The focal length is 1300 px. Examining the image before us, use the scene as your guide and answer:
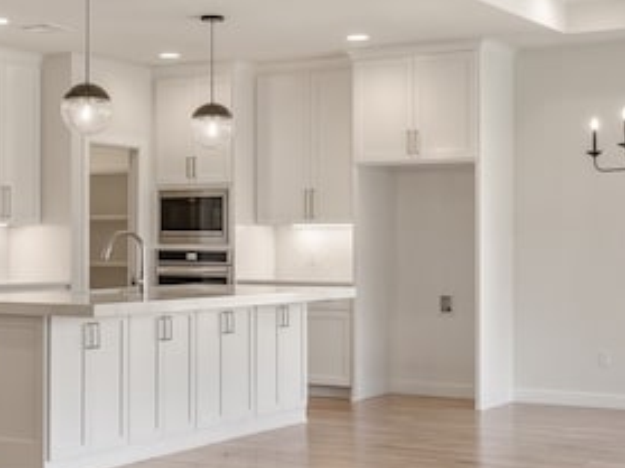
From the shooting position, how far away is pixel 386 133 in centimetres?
968

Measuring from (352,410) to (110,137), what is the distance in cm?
288

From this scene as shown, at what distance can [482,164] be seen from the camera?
935 centimetres

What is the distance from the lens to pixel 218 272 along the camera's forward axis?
33.9 ft

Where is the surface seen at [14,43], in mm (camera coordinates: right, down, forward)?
(-2175, -1394, 9375)

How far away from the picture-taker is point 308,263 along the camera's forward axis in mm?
10544

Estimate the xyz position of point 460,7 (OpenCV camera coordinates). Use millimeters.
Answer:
(901, -1390, 8137)

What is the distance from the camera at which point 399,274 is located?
10.4m

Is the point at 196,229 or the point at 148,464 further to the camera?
the point at 196,229

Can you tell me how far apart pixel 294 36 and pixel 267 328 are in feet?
7.07

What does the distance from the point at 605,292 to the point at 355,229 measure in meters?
1.85

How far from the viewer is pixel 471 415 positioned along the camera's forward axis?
905cm

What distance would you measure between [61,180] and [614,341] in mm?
4228

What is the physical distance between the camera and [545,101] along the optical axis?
9.76 metres

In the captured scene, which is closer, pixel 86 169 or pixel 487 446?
pixel 487 446

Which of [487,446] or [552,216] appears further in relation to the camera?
[552,216]

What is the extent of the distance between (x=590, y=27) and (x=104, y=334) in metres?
4.31

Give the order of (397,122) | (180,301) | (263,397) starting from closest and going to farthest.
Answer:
(180,301) < (263,397) < (397,122)

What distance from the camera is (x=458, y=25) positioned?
8.75 m

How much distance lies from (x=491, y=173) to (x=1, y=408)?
4396 millimetres

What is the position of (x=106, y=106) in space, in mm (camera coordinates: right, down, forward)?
(-1108, -688, 6946)

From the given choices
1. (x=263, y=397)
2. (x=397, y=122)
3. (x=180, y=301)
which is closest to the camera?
(x=180, y=301)

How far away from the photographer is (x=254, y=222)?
10442 millimetres
